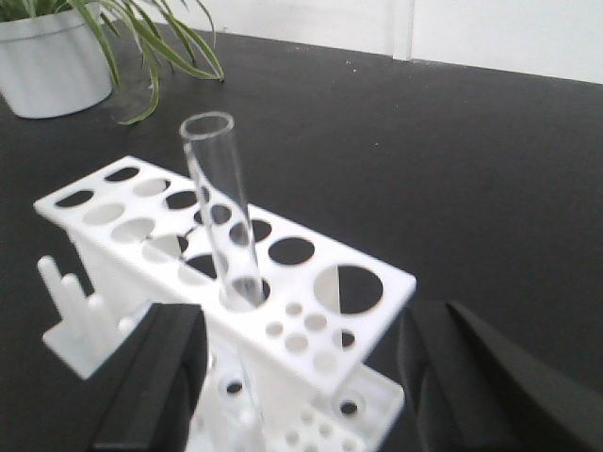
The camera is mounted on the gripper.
Query: Depth of the spot at (482, 146) from the viewer?
Result: About 49.4 centimeters.
Query: what is distance of the spot at (322, 135) to the camera
Result: About 54.6 centimeters.
Query: Tell me the distance between the spot at (595, 272) and the spot at (322, 135).
Result: About 31.1 centimeters.
Query: What's the depth to the spot at (476, 29)?
Result: About 65.8 centimeters.
Query: The spot at (52, 202) vs the spot at (68, 427): is the first one nearer the camera? Answer yes or no.
Result: No.
Query: Find the difference in distance from the camera, the spot at (595, 272) versus the spot at (81, 222).
Result: About 6.5 centimeters.
Query: What's the straight distance from the spot at (476, 29) over to the spot at (52, 202)?
Result: About 59.7 centimeters.
